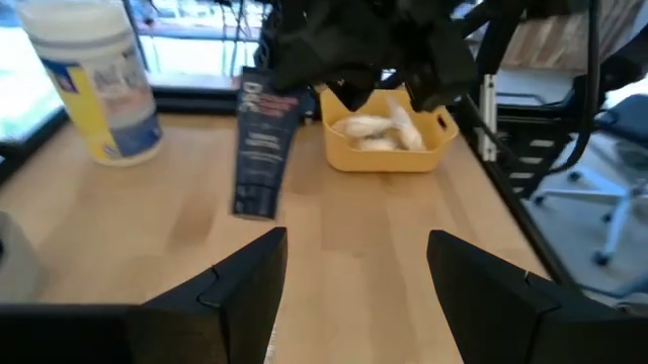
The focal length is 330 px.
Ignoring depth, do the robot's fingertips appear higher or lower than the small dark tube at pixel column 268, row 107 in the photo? In the photo, the robot's fingertips appear lower than the small dark tube at pixel column 268, row 107.
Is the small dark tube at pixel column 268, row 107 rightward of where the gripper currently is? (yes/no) no
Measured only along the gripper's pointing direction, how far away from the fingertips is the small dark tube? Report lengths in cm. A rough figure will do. The approach-axis offset between the TCP and the small dark tube is 12 centimeters.
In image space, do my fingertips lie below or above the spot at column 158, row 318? The fingertips appear above the spot at column 158, row 318 in the picture.
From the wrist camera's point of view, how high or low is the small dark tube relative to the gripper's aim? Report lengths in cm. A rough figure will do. Seen from the wrist camera, the small dark tube sits off the gripper axis vertically, at 3 centimeters up.
